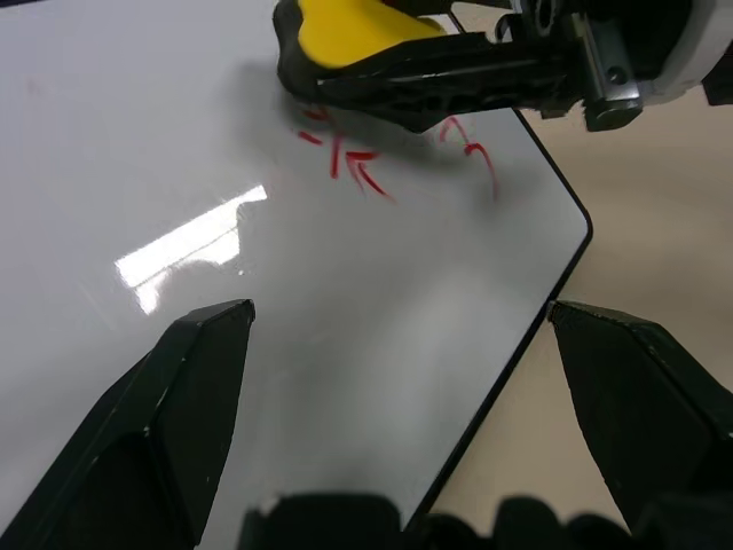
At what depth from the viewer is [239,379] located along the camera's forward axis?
3.78 inches

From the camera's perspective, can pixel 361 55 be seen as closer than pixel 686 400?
No

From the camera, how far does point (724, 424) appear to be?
0.060 meters

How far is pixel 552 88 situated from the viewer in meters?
0.146

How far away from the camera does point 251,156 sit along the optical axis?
0.155 meters

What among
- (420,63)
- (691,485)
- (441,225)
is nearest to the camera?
(691,485)

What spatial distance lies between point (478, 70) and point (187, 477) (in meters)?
0.131

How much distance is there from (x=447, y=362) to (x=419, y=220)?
0.186ft

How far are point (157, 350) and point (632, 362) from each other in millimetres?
78

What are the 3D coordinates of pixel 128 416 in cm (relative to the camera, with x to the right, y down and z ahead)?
(-3.2, 1.9, 6.0)

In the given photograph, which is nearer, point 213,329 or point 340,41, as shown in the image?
point 213,329

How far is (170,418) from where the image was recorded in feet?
0.205

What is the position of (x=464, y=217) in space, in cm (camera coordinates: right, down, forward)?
(4.2, -2.5, 19.2)

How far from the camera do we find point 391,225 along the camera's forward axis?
0.175 metres

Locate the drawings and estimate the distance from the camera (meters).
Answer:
(355, 159), 0.173 meters

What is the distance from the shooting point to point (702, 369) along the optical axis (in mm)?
69

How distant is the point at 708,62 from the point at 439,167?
0.307 feet

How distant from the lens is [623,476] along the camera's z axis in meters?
0.078
